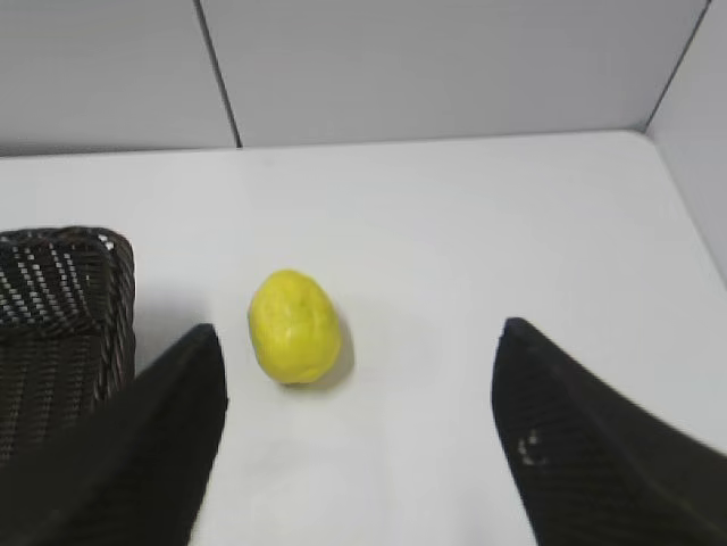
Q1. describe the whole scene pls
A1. The view looks down at a plain white surface with grey-white panels behind it. A dark mesh basket is partly in view on the left, and a yellow fruit-like object lies to the right of it. Two dark gripper fingers reach in from the bottom left and bottom right.

Q2. Let me know whether the lemon @ (x=295, y=325) is farther from the camera than 20 cm.
A2. Yes.

Q3. What is the depth value of the point at (x=448, y=425)? Tell me briefly.
A3. It's roughly 37.4 cm from the lens.

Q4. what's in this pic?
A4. A rounded yellow object that looks like a fruit sits on a white surface next to a dark mesh basket, with two dark gripper fingers in the foreground.

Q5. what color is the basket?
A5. The basket is black or very dark brown.

